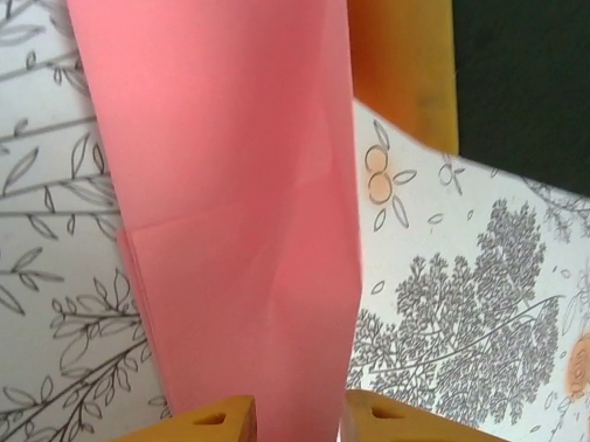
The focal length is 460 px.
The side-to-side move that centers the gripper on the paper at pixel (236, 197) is 1.4 centimetres to the left.
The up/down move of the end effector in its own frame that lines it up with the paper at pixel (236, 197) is 3.8 centimetres up.
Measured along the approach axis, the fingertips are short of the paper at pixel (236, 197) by 2.5 centimetres.
